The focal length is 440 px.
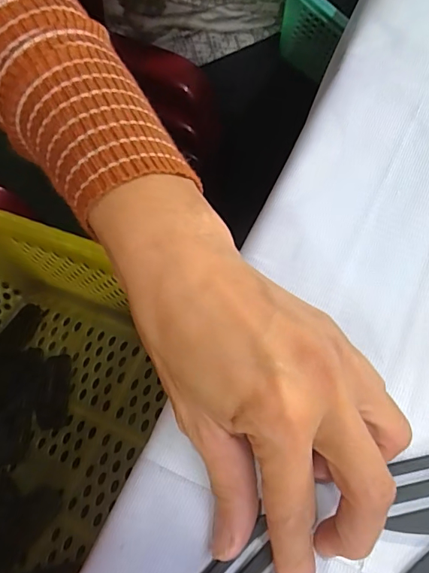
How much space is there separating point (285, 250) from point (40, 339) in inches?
10.45

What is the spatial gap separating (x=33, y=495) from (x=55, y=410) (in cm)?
6.2

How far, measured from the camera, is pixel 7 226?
362 millimetres

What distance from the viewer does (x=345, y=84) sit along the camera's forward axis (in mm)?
266

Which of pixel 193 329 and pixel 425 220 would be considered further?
pixel 425 220

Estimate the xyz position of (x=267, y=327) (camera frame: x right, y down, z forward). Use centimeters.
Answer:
(1.8, 1.4, 15.1)

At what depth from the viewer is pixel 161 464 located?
189 millimetres

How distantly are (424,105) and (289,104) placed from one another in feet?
0.90

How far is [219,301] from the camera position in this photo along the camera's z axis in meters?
0.16

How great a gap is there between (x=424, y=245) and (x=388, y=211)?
0.086ft

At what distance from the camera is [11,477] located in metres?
0.35

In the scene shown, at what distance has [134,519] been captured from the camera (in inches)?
7.12

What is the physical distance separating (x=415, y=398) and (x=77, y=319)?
0.30 metres

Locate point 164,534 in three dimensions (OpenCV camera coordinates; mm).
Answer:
(-19, 99, 178)

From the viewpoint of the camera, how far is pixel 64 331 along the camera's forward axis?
0.40 meters

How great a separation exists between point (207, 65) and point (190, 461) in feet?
1.48

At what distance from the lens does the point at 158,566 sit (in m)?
0.17

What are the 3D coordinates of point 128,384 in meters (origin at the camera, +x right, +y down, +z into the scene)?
(-0.068, 0.079, 0.360)

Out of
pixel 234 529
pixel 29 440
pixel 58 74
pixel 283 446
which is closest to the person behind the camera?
pixel 283 446

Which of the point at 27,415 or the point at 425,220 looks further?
the point at 27,415

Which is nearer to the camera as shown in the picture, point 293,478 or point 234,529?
point 293,478

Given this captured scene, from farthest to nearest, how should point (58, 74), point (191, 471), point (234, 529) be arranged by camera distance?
point (58, 74)
point (191, 471)
point (234, 529)

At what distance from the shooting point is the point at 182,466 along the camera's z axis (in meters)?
0.19
